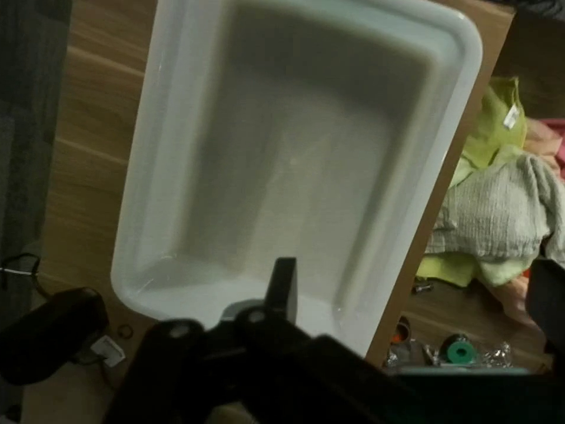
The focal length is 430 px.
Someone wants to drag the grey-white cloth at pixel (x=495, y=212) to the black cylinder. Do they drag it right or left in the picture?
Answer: left
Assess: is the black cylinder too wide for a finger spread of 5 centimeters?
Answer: Yes.
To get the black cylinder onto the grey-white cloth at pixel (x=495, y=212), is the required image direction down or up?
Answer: up
